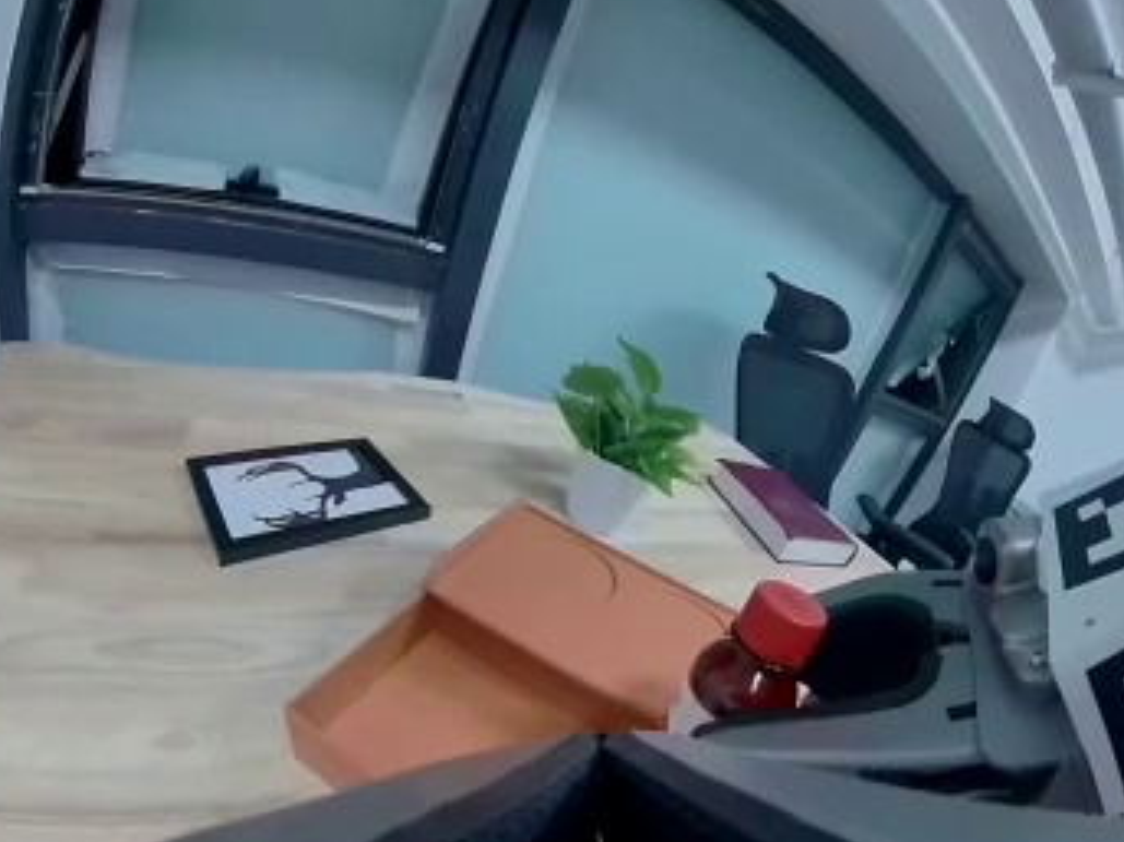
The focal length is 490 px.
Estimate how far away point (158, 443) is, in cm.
42.8
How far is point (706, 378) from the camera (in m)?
1.534
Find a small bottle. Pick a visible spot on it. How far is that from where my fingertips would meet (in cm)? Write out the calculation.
Where the fingertips would meet: pixel (622, 724), depth ~ 11.0 cm
Small bottle: pixel (748, 669), depth ~ 17.5 cm
Ahead = object depth - fingertip depth = 17.5 - 11.0 = 6.5 cm
Right of the fingertips ~ 5.2 cm
Down from the fingertips ~ 1.1 cm
Distance = sqrt(ahead**2 + right**2 + down**2) = sqrt(6.5**2 + 5.2**2 + 1.1**2) = 8.4 cm
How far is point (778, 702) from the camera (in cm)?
17.3
